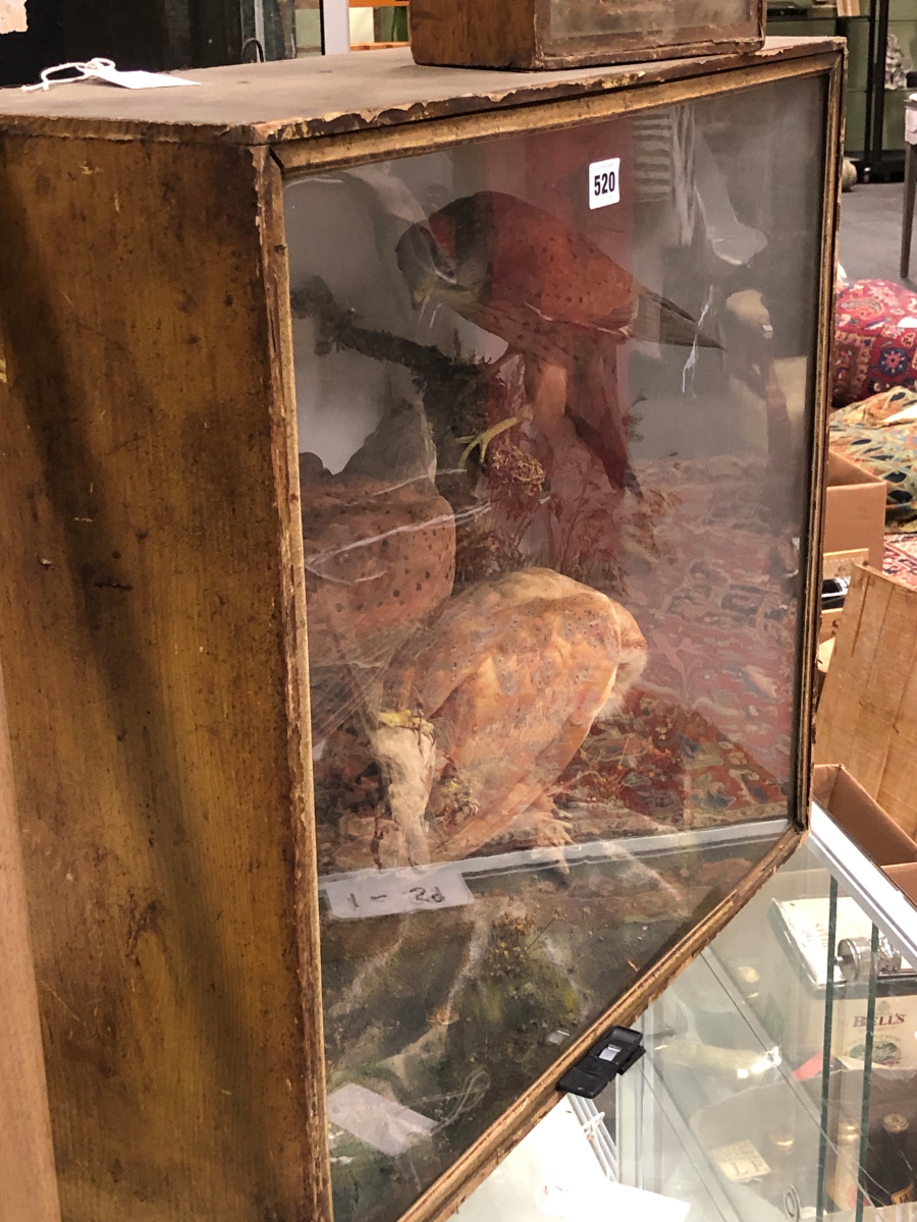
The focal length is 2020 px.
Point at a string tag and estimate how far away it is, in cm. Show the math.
Pixel: (106, 75)
Edges: (23, 85), (200, 81)
Span in pixels = √((200 − 23)² + (85 − 81)²) = 177 px
Real span ≈ 12.0 cm
Depth = focal length × real span ÷ span in pixels = 2020 × 12.0 ÷ 177 = 136.9 cm
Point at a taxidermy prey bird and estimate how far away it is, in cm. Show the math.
Pixel: (543, 311)
Edges: (440, 210), (631, 471)
Span in pixels = √((631 − 440)² + (471 − 210)²) = 323 px
Real span ≈ 22.9 cm
Depth = focal length × real span ÷ span in pixels = 2020 × 22.9 ÷ 323 = 143.2 cm
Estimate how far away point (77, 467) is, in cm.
122.6
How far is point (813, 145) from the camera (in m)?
1.694
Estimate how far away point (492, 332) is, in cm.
137.9
